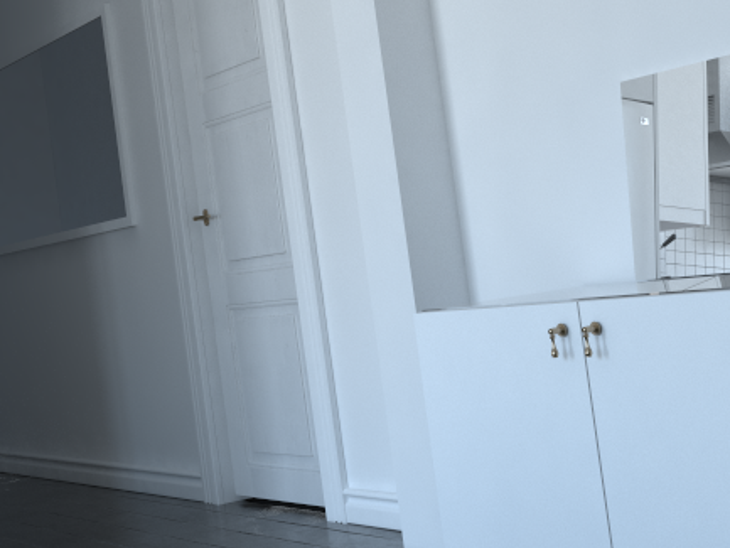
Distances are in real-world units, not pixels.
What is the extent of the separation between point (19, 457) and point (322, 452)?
3061 millimetres

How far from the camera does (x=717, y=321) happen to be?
2.89 m

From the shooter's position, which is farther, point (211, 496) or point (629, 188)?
point (211, 496)

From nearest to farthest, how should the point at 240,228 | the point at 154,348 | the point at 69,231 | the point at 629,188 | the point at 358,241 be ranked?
1. the point at 629,188
2. the point at 358,241
3. the point at 240,228
4. the point at 154,348
5. the point at 69,231

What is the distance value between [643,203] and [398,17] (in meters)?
1.02

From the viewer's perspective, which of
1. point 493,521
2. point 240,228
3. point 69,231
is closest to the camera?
point 493,521

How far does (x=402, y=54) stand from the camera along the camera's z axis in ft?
14.2

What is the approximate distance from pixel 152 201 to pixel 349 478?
1.64m

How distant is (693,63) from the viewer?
360 centimetres

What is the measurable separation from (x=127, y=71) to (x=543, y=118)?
260 centimetres

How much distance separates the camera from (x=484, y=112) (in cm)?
426

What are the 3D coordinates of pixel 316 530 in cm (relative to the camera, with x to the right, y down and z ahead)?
(-17, 86, 503)

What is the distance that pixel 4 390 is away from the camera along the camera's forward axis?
25.6 ft

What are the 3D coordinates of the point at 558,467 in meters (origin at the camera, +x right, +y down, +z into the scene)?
(0.42, 0.42, 3.32)

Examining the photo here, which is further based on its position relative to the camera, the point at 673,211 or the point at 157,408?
the point at 157,408

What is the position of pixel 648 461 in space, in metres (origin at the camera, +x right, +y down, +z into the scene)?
(0.57, 0.38, 3.09)

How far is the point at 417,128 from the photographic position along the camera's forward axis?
4.36 m

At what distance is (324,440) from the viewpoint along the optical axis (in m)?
5.14

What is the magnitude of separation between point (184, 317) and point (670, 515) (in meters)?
3.17

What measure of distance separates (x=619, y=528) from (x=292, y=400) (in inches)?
94.4

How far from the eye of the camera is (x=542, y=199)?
4.11 meters

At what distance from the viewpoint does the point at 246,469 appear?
5788 millimetres

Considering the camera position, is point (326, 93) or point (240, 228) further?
point (240, 228)
